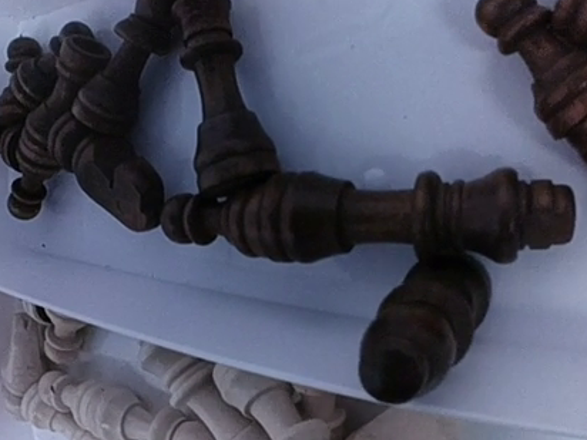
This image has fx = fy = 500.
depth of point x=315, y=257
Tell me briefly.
About 9.2 cm.
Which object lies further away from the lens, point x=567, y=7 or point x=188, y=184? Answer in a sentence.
Point x=188, y=184 is the farther one.
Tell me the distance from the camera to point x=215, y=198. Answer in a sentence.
The depth is 10.4 cm.
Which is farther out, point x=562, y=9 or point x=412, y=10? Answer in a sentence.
Point x=412, y=10, it's more distant.
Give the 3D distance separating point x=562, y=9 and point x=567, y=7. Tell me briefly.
approx 0.1 cm
